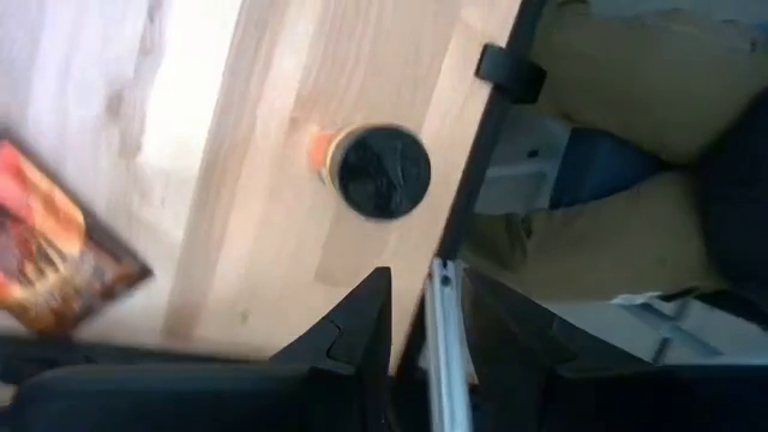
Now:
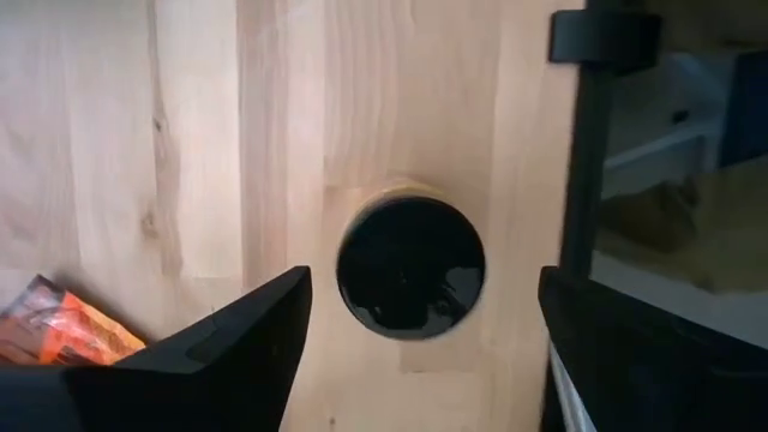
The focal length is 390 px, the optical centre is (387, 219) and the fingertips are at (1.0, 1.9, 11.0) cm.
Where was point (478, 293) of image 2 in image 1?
[421, 197]
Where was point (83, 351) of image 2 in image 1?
[13, 204]
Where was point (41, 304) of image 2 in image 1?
out of view
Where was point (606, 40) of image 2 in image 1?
[513, 74]
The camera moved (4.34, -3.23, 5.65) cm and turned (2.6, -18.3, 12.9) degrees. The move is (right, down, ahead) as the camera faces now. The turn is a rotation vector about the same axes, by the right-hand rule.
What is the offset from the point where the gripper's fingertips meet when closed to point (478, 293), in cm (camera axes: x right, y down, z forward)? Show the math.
Match in image 1: (421, 197)
Lens distortion: small
With the camera's turn undone = (421, 197) rotated by (-2.6, 18.3, -12.9) degrees = (549, 191)
Disparity in y = 191 - 293 = -102 px
Pixels from centre = 191 - 219 = -28 px
Depth = (focal length · move down - pixels from centre · move ahead) / disparity = (390 · (-3.23) - (-28) · 5.65) / (-102) = (-1259.7 - (-158.2)) / (-102) = -1101.5 / (-102) = 10.8 cm
Right of the camera = (x - centre x) · depth / focal length = (478 - 387) · 10.8 / 390 = 2.5 cm
Down from the camera = (y - centre y) · depth / focal length = (293 - 219) · 10.8 / 390 = 2.0 cm
From the fingertips = (right, down, depth) - fingertips = (2.5, 2.0, 10.8) - (1.0, 1.9, 11.0) = (1.5, 0.1, -0.2) cm
If I closed now, would that point be between the fingertips? yes
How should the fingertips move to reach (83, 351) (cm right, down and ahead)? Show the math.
Match in image 1: (13, 204)
Lens distortion: small
With the camera's turn undone = (13, 204) rotated by (-2.6, 18.3, -12.9) degrees = (206, 278)
Disparity in x = 206 - 83 = 123 px
Pixels from centre = 206 - 387 = -181 px
Depth = (focal length · move right - pixels from centre · move ahead) / disparity = (390 · 4.34 - (-181) · 5.65) / 123 = (1692.6 - (-1022.65)) / 123 = 2715.25 / 123 = 22.1 cm
Right of the camera ≈ -17.5 cm
Down from the camera ≈ 7.5 cm
From the fingertips = (right, down, depth) - fingertips = (-17.5, 7.5, 22.1) - (1.0, 1.9, 11.0) = (-18.5, 5.6, 11.1) cm
If I closed now, would that point be between the fingertips? no
